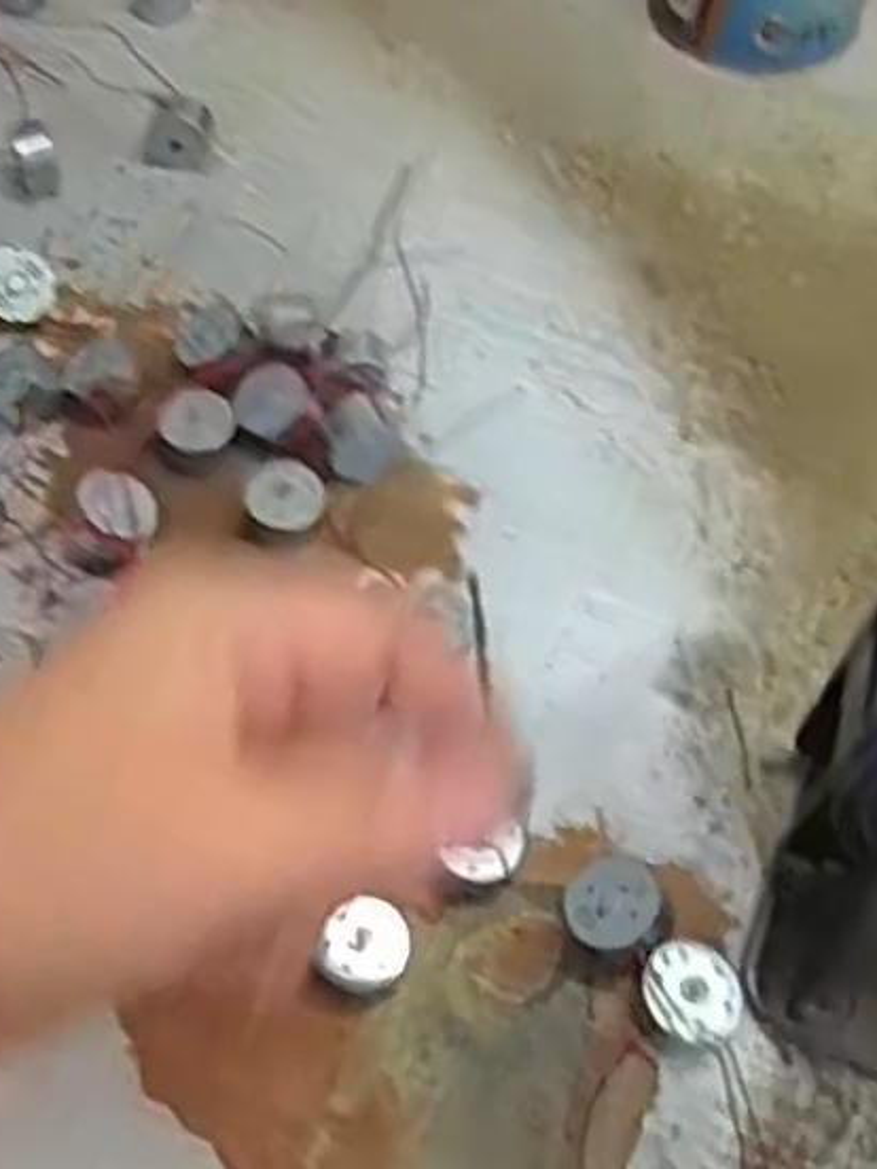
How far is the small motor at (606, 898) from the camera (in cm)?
32.1
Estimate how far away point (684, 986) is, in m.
0.305
